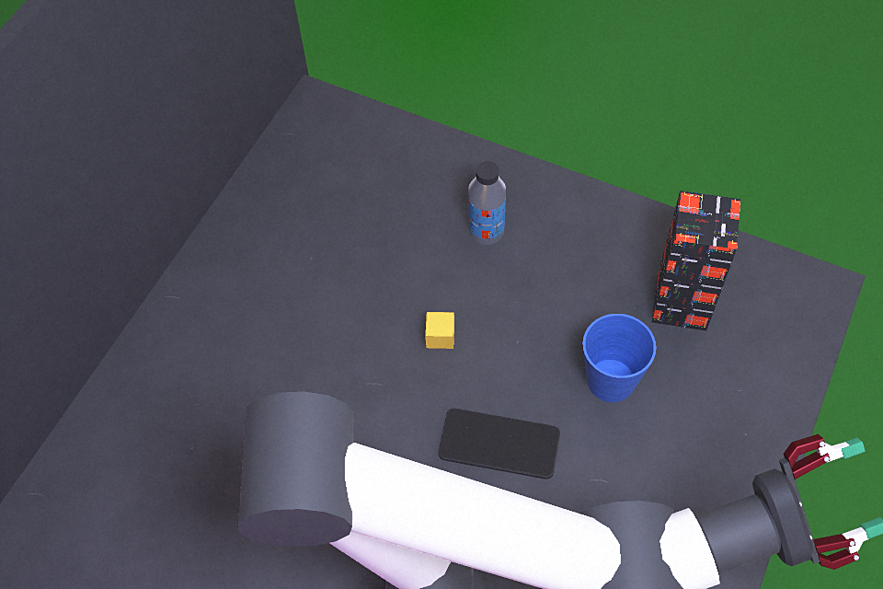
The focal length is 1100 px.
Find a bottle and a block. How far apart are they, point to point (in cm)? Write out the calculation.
Bottle: at (487, 204), depth ≈ 147.3 cm
Block: at (440, 329), depth ≈ 144.8 cm
Difference in the image plane ≈ 17.8 cm
Depth difference = 147.3 − 144.8 = 2.5 cm
Total distance = √(difference in the image plane² + depth difference²) = √(17.8² + 2.5²) = 18.0 cm
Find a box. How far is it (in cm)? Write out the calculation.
Pixel: (695, 259)
Edges: (664, 252), (728, 269)
Apparent size = √((728 − 664)² + (269 − 252)²) = 66 px
Actual size ≈ 8.0 cm
Depth = focal length × actual size / apparent size = 1100 × 8.0 / 66 = 133.3 cm
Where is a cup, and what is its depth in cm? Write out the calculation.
Pixel: (616, 355)
Edges: (619, 314), (619, 400)
Apparent size = 400 − 314 = 86 px
Actual size ≈ 11.1 cm
Depth = focal length × actual size / apparent size = 1100 × 11.1 / 86 = 142.0 cm
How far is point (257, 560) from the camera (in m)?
1.335
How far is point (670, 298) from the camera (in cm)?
142.4
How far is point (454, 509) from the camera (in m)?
0.925
